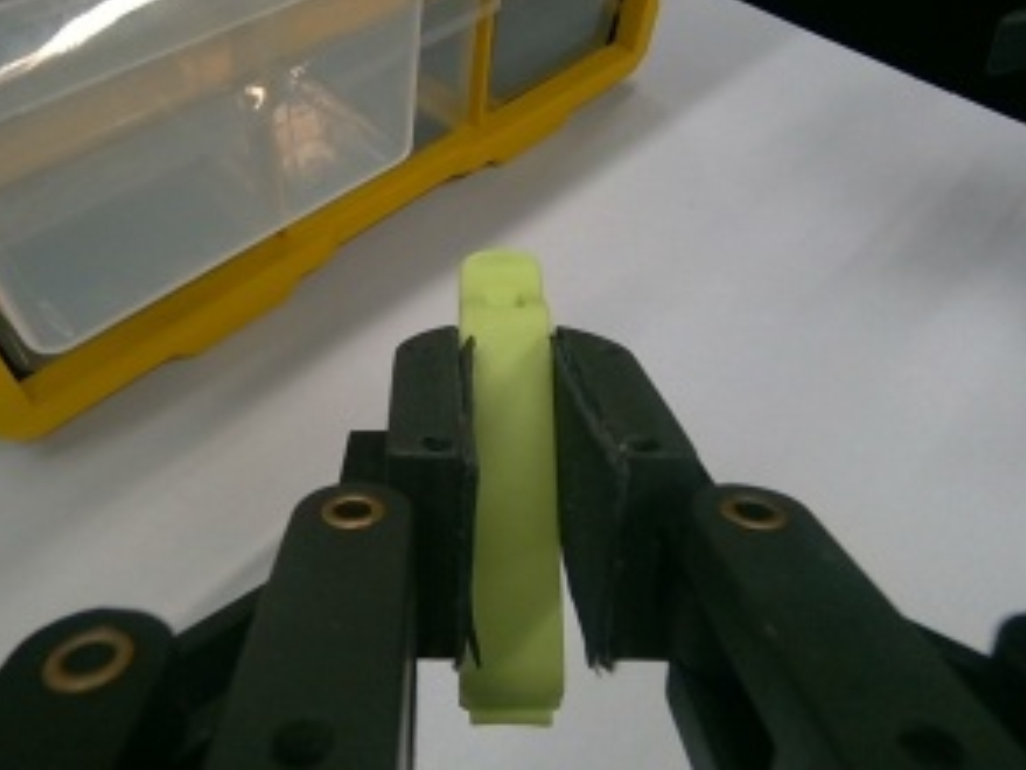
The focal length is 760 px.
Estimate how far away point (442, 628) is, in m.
0.080
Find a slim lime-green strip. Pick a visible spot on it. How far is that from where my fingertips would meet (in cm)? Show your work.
Where the fingertips would meet: at (493, 400), depth ~ 11.4 cm
Slim lime-green strip: at (513, 687), depth ~ 8.1 cm
Ahead = object depth - fingertip depth = 8.1 - 11.4 = -3.3 cm
Right of the fingertips ~ -0.1 cm
Down from the fingertips ~ 2.8 cm
Total distance = sqrt(ahead**2 + right**2 + down**2) = sqrt((-3.3)**2 + (-0.1)**2 + 2.8**2) = 4.3 cm
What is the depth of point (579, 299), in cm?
34.8
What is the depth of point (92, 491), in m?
0.278
